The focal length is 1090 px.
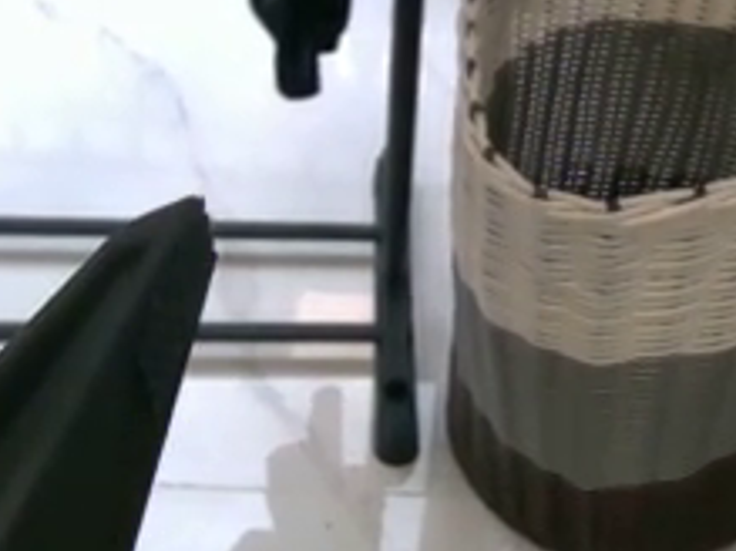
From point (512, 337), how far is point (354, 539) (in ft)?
0.99

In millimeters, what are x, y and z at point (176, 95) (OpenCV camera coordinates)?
(-220, -214, 1337)

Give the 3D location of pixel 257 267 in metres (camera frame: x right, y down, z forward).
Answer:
(-0.109, -0.010, 1.166)

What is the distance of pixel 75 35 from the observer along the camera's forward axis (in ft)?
4.62

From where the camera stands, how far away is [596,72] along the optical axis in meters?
1.00

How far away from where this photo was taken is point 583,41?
0.99 meters

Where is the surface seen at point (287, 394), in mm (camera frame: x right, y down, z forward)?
(-72, 112, 1063)

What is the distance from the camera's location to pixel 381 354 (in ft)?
3.54

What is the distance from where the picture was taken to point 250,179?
48.82 inches

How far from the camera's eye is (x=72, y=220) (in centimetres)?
113.4

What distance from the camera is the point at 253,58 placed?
142.7cm

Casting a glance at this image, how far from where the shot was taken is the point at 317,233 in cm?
118.7

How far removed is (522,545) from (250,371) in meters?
0.31

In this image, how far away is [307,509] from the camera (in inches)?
37.92
